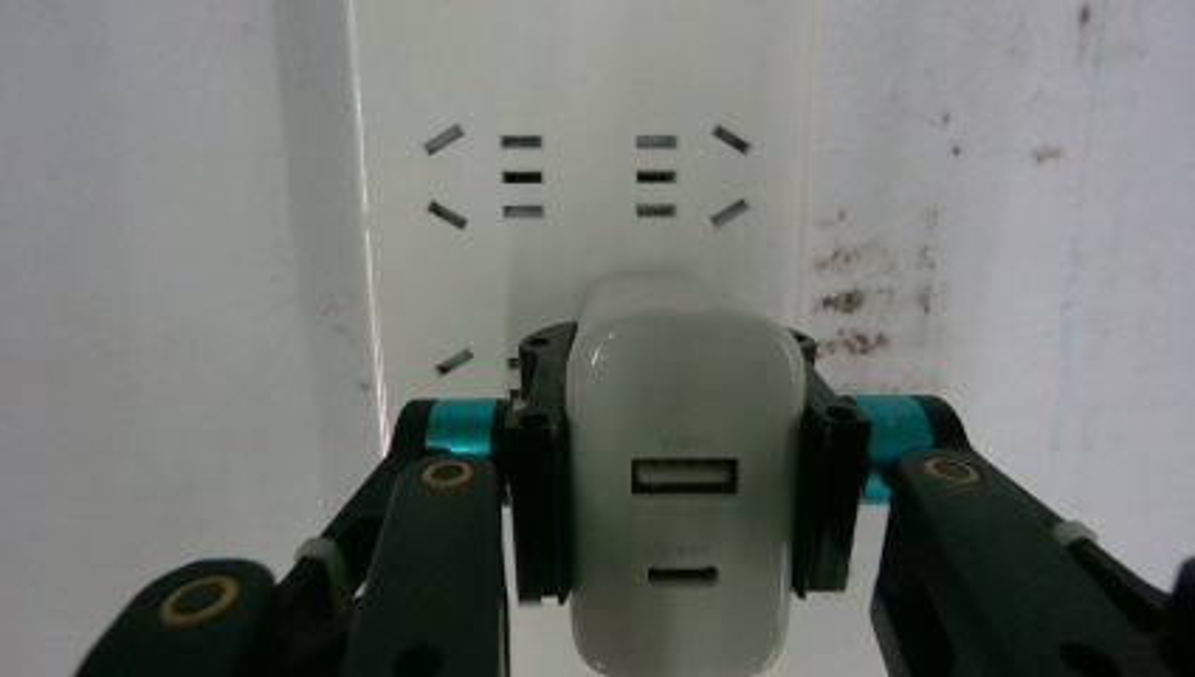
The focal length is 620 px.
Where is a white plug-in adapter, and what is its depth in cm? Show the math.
Location: (686, 370)
Edges: (573, 475), (793, 475)
Size in pixels = 793 - 573 = 220 px
Real size ≈ 2.9 cm
Depth = focal length * real size / size in pixels = 620 * 2.9 / 220 = 8.2 cm
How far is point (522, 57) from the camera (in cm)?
11.1
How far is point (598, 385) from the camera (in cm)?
7.6
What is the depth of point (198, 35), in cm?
13.2
